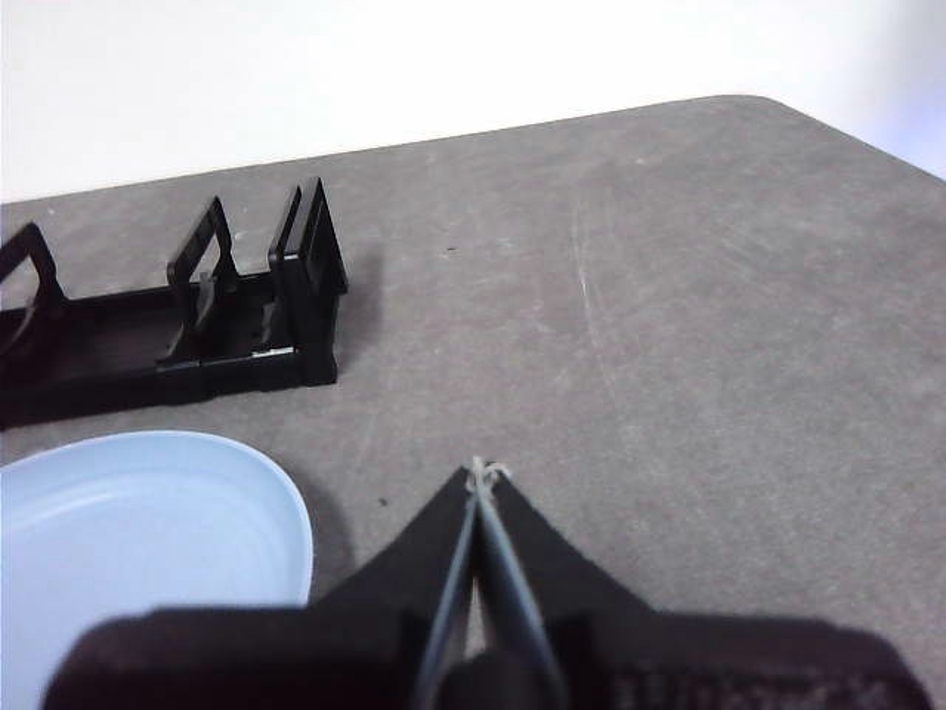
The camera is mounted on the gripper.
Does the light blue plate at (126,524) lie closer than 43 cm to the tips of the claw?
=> Yep.
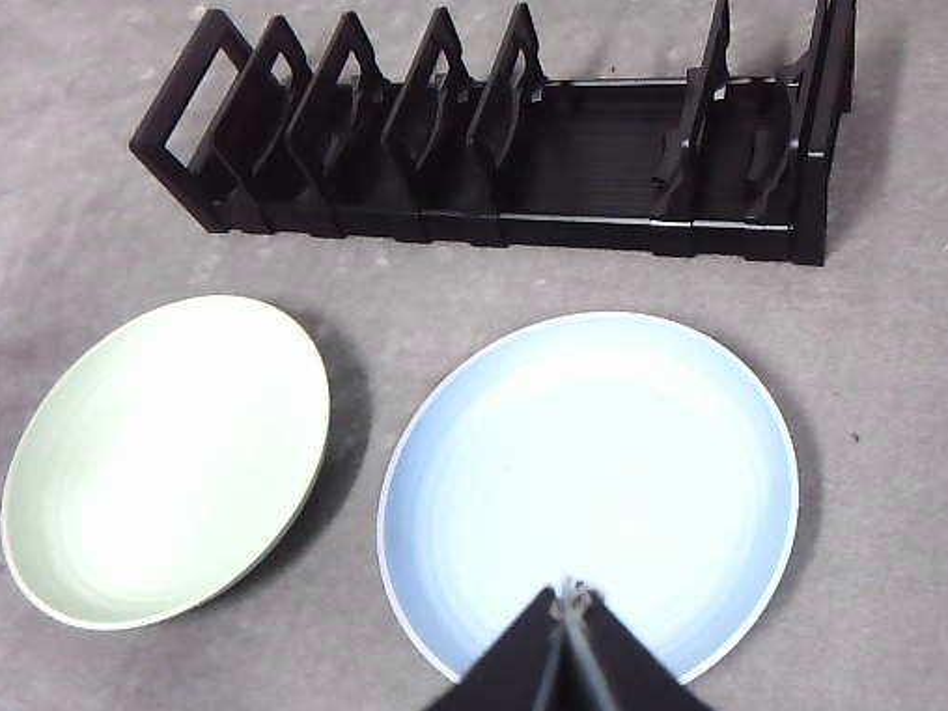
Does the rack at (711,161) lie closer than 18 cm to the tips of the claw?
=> Nope.
